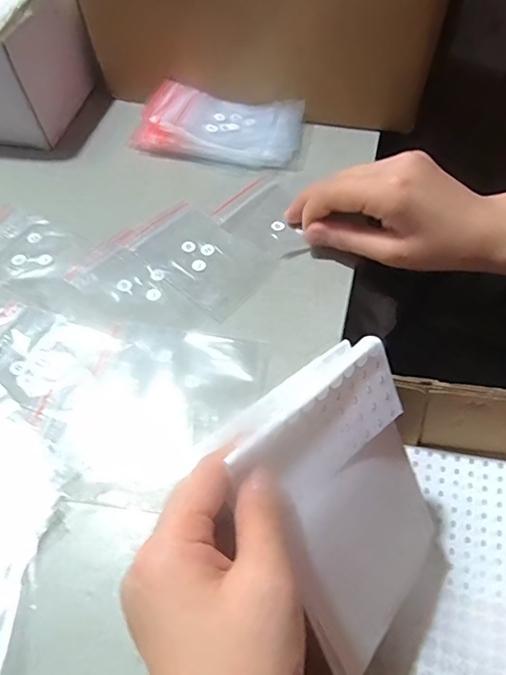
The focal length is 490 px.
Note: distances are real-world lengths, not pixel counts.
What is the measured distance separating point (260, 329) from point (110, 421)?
116mm

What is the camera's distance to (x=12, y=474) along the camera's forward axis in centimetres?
29.5

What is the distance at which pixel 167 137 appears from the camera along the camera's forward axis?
438 millimetres

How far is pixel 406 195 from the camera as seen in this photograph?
30.9 centimetres

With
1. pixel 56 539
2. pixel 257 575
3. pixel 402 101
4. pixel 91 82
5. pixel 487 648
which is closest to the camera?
pixel 257 575

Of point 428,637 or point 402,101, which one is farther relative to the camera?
point 402,101

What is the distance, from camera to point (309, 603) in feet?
0.872

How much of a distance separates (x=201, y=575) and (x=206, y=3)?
42.6cm

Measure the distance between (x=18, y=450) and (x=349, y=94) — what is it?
1.277ft

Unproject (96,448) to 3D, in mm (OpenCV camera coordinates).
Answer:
(-94, 67, 302)

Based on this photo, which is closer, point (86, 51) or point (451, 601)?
point (451, 601)

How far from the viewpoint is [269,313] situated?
35.4 cm

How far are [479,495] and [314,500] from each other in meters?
0.227

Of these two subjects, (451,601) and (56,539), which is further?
(451,601)

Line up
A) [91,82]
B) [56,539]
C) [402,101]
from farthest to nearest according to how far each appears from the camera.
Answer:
[91,82], [402,101], [56,539]

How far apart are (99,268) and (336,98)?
260mm

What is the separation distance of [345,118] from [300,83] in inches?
2.02

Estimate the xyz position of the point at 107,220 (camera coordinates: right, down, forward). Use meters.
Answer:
(-0.120, -0.096, 0.412)

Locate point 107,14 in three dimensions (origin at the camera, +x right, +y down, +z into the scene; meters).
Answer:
(-0.126, -0.278, 0.431)

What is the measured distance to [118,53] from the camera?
0.459 m

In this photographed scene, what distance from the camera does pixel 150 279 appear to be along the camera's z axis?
0.373m

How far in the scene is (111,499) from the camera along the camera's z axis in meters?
0.285

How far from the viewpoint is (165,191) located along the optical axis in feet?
1.404
